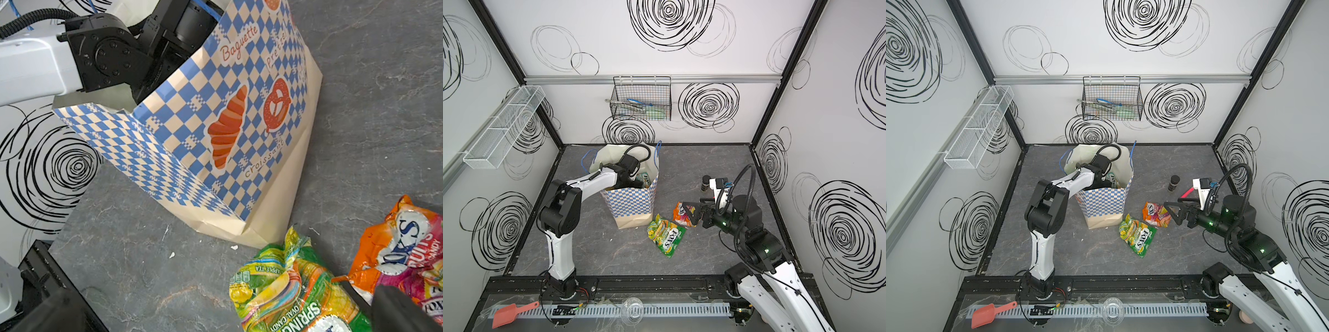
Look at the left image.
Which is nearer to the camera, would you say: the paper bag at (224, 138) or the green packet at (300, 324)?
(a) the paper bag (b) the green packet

a

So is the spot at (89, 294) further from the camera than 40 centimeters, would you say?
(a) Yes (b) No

a

